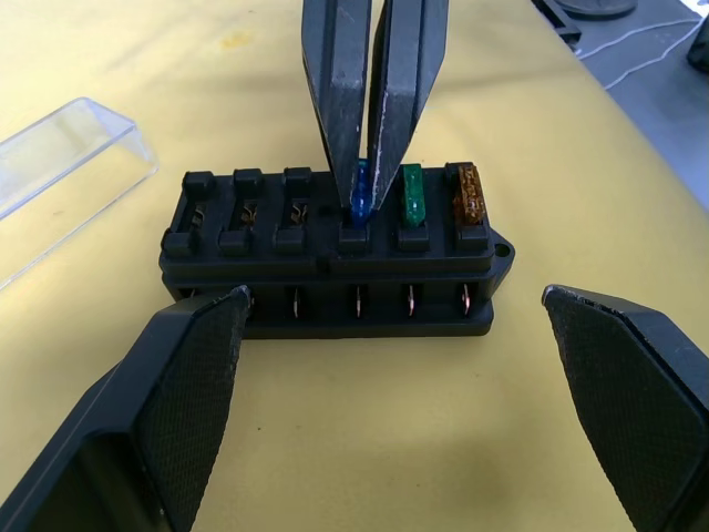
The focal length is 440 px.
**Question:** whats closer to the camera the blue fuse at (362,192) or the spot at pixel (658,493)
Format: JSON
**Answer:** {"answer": "spot at pixel (658,493)"}

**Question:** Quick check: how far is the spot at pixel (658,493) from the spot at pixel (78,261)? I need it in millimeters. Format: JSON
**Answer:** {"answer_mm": 170}

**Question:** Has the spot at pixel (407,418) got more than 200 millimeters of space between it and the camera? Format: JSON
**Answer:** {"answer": false}

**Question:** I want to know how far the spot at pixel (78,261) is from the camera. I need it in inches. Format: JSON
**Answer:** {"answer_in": 6.0}

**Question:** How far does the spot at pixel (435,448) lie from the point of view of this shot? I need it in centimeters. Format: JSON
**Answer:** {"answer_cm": 10.4}

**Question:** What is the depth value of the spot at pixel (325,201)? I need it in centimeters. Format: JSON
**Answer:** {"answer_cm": 12.4}

